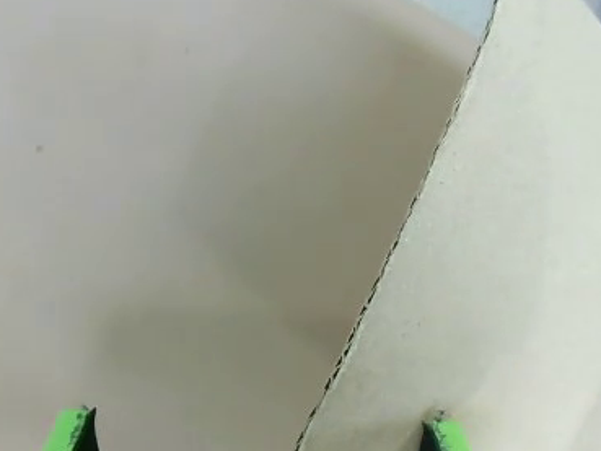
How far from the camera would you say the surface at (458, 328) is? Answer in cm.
~14.2 cm.
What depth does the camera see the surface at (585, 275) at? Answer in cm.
~16.5 cm.
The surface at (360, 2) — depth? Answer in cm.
~27.9 cm.
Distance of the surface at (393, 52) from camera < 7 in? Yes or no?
No.
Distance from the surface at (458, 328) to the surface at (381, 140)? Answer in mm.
~156 mm.
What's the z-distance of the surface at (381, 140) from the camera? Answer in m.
~0.283 m.
